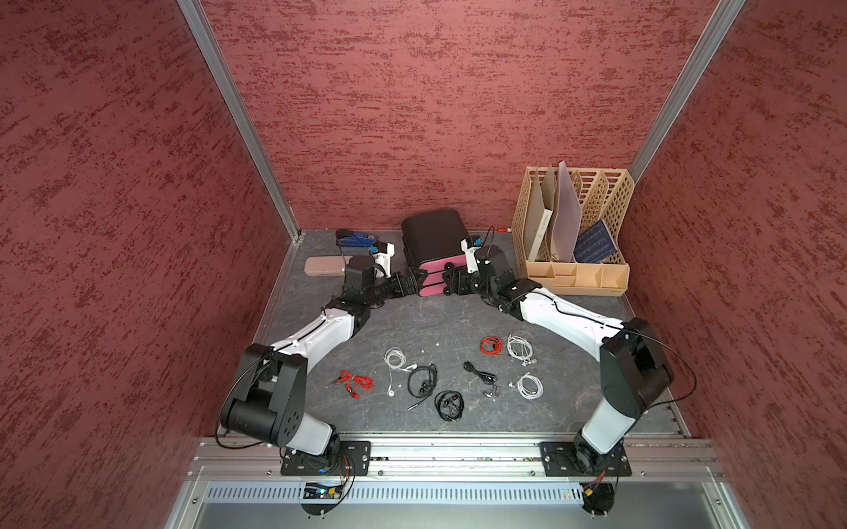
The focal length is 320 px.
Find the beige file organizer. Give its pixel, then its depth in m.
(566, 225), 1.040 m
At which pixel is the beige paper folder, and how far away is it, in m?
(544, 185), 1.053 m
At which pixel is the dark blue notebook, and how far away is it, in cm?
(594, 244), 103.9 cm
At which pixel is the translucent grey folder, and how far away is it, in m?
(565, 225), 1.045 m
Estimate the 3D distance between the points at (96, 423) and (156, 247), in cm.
32.0
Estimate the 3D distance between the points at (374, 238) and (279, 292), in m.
0.38
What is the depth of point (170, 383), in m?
0.68
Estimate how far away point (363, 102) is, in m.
0.88
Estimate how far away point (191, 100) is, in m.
0.75
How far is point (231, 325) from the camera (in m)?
0.89
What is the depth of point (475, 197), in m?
1.15
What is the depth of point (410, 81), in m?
0.84
